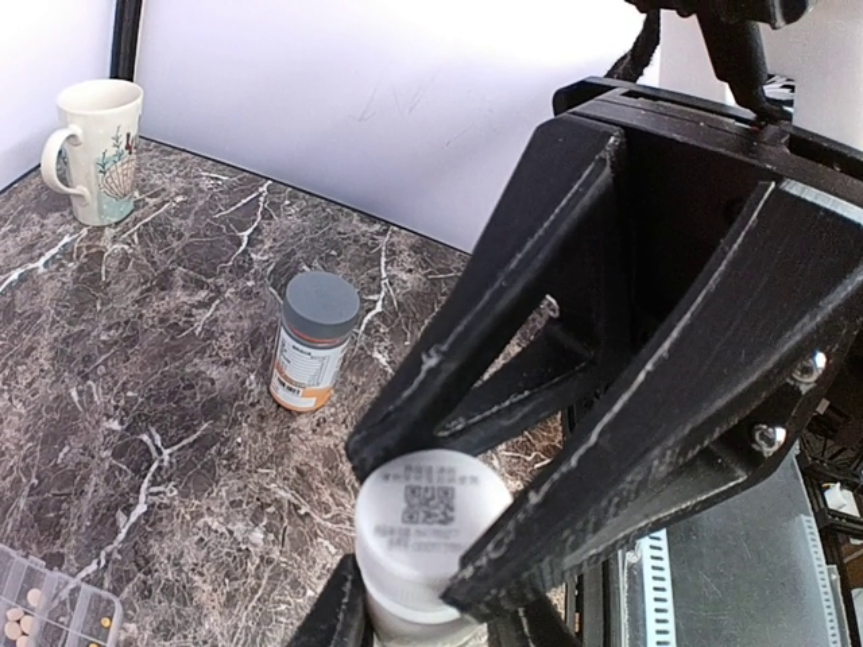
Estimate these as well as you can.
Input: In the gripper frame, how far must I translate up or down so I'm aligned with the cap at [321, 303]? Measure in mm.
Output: The gripper should go 22 mm down.
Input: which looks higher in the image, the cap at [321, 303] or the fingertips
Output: The cap at [321, 303] is higher in the image.
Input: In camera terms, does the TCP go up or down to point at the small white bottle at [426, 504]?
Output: It's up.
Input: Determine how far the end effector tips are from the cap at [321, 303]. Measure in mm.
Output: That's about 230 mm.
